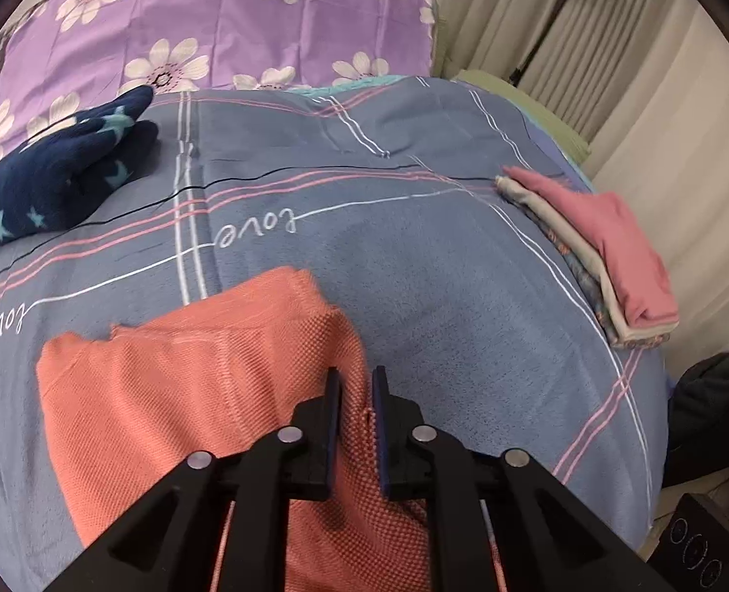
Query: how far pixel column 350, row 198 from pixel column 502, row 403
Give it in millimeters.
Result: 209 mm
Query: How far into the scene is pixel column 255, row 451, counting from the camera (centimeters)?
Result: 6.7 cm
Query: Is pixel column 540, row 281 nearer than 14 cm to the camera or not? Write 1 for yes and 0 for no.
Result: 0
